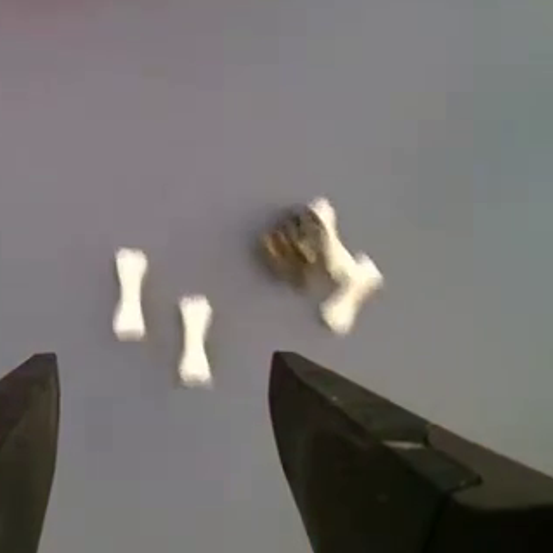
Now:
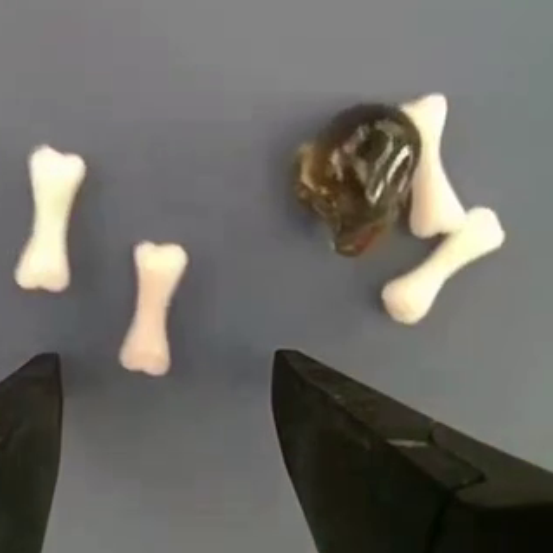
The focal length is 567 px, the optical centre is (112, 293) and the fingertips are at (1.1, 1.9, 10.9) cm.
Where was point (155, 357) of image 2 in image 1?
[201, 372]
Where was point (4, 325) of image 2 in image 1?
[108, 370]
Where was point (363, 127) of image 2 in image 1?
[294, 219]
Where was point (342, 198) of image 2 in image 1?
[292, 258]
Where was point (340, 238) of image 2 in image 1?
[294, 282]
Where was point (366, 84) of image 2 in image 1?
[289, 197]
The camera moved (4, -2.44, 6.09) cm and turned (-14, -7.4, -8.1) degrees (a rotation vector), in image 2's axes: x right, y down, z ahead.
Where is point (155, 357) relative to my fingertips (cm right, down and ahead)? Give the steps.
In image 1: (201, 372)
Lens distortion: small
Corrected for the turn = (201, 372) rotated by (14, 7.4, 8.1) degrees = (275, 251)
Shift in x = 275 - 155 = 120 px
Pixels from centre = 275 - 112 = 163 px
Depth = (focal length * move right - pixels from centre * move ahead) / shift = (567 * 4 - 163 * 6.09) / 120 = (2268 - 992.67) / 120 = 1275.33 / 120 = 10.6 cm
Right of the camera = (x - centre x) * depth / focal length = (155 - 112) * 10.6 / 567 = 0.8 cm
Down from the camera = (y - centre y) * depth / focal length = (357 - 293) * 10.6 / 567 = 1.2 cm
From the fingertips = (right, down, depth) - fingertips = (0.8, 1.2, 10.6) - (1.1, 1.9, 10.9) = (-0.3, -0.7, -0.3) cm
Between the fingers? yes
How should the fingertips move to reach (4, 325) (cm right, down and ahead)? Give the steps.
In image 1: (108, 370)
Lens distortion: small
Corrected for the turn = (108, 370) rotated by (14, 7.4, 8.1) degrees = (181, 235)
Shift in x = 181 - 4 = 177 px
Pixels from centre = 181 - 112 = 69 px
Depth = (focal length * move right - pixels from centre * move ahead) / shift = (567 * 4 - 69 * 6.09) / 177 = (2268 - 420.21) / 177 = 1847.79 / 177 = 10.4 cm
Right of the camera = (x - centre x) * depth / focal length = (4 - 112) * 10.4 / 567 = -2.0 cm
Down from the camera = (y - centre y) * depth / focal length = (325 - 293) * 10.4 / 567 = 0.6 cm
From the fingertips = (right, down, depth) - fingertips = (-2.0, 0.6, 10.4) - (1.1, 1.9, 10.9) = (-3.1, -1.3, -0.5) cm
Between the fingers? maybe
